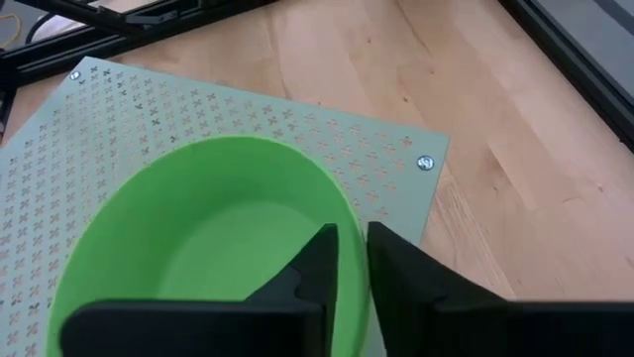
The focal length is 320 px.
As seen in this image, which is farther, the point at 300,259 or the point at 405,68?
the point at 405,68

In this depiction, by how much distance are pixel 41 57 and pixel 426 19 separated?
24.03 inches

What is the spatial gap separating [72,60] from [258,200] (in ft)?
1.796

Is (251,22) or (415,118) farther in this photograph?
(251,22)

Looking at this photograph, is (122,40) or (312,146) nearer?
(312,146)

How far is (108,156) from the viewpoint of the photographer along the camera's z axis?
232 mm

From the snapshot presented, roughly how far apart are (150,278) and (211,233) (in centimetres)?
3.2

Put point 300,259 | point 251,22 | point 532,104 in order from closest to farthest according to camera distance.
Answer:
point 300,259
point 532,104
point 251,22

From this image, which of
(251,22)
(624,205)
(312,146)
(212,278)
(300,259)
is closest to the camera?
(300,259)

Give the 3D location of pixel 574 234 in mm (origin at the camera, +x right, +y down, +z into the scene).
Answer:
(222, 47, 273)

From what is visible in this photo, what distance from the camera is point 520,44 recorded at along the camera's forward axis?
38.1 cm

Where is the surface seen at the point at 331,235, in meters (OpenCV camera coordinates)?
(0.004, 0.016, 0.093)

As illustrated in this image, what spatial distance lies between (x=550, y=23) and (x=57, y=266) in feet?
1.706

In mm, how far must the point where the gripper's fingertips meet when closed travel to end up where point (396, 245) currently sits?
27

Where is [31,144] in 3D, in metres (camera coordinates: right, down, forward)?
(-0.233, -0.029, 0.255)

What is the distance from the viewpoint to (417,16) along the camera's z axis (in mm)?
438

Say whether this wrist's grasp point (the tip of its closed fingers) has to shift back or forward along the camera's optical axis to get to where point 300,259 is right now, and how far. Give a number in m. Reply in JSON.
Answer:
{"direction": "back", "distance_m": 0.033}

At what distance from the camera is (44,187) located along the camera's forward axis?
0.229 metres

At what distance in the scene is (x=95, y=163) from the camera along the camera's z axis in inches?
9.08

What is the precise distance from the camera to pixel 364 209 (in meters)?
0.172

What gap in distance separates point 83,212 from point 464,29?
455 mm

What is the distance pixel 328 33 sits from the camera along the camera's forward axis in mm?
456

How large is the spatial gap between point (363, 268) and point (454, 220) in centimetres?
22.7

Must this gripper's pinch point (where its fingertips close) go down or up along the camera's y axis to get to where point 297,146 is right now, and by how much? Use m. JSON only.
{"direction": "up", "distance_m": 0.040}

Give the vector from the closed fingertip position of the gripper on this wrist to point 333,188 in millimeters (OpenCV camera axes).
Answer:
(-5, -15, 7)

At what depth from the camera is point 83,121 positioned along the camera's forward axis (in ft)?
0.844

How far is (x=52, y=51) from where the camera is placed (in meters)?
0.516
